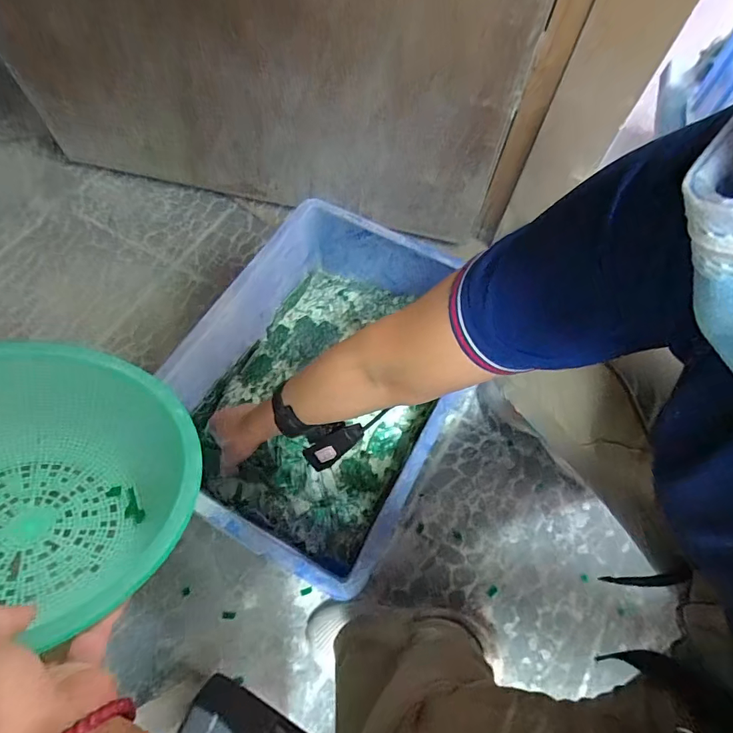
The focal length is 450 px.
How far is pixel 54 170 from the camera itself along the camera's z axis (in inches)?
39.13

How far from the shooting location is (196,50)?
654 mm

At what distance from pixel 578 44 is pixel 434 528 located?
0.65m

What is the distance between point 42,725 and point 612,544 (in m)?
0.70

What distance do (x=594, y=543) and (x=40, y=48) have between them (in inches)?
46.68

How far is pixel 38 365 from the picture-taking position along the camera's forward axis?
360 millimetres

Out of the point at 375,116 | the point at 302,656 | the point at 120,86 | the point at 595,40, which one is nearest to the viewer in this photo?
the point at 595,40

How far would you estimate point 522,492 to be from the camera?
0.69 meters

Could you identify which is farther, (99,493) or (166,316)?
(166,316)

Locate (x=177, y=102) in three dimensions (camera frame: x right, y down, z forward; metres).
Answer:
(-0.323, -0.451, 0.762)

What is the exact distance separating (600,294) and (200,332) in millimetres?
505

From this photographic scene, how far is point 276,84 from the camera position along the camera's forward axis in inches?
26.87

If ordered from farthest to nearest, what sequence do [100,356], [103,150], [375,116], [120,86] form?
[103,150], [120,86], [375,116], [100,356]

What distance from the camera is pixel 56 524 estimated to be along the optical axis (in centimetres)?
35.6

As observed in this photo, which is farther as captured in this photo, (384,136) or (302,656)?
(384,136)

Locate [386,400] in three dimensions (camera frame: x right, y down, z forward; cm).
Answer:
(1.8, 3.2, 41.1)

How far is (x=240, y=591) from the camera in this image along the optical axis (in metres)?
0.62

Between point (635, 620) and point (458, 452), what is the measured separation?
0.33m

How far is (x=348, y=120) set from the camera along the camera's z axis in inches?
27.89

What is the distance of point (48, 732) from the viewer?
183 millimetres

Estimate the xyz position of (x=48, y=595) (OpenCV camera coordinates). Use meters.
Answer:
(-0.228, 0.164, 0.320)

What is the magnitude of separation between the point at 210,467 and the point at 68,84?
743mm

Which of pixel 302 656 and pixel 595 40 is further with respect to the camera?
pixel 302 656
